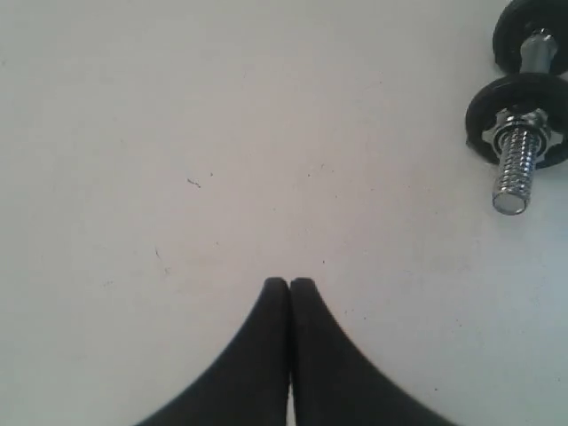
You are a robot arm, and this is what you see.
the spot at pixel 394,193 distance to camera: 354 millimeters.
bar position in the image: 516,169
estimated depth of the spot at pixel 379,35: 525 millimeters.
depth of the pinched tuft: Can't see any pinched tuft.
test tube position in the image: Not in this picture.
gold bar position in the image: Not in view.
